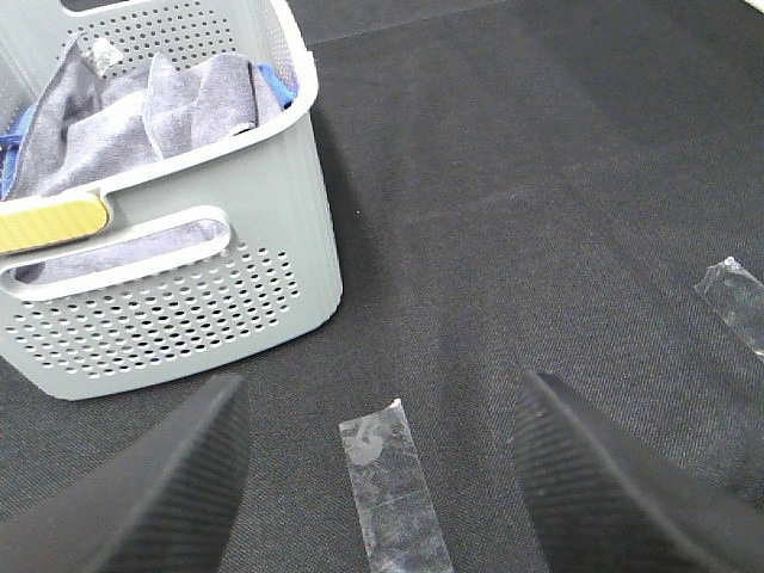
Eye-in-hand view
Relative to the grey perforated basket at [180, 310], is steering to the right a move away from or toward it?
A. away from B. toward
A

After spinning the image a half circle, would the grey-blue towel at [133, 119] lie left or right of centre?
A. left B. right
B

